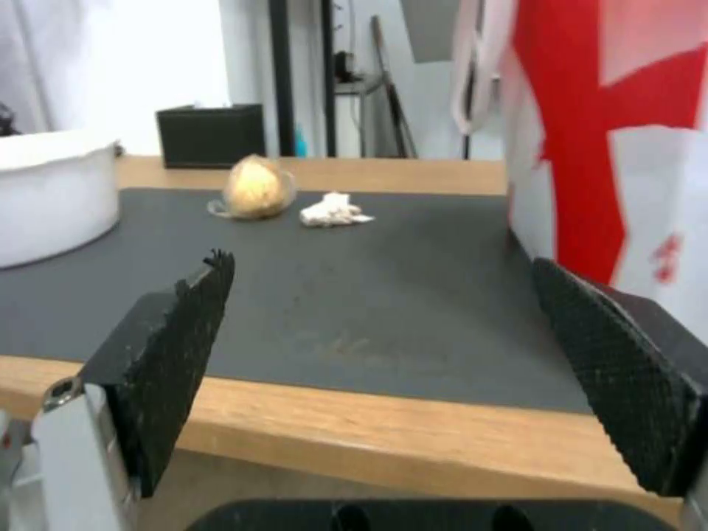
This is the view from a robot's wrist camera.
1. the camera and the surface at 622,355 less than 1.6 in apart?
no
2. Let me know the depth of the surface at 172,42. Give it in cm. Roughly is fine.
I'd estimate 84 cm.
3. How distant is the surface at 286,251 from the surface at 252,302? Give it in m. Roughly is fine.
Estimated: 0.10 m.
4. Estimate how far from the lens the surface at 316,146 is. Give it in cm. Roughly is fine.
The depth is 156 cm.
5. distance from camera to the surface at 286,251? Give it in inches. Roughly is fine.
That's 17 in.
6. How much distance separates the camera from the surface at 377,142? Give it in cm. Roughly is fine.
Depth: 265 cm.
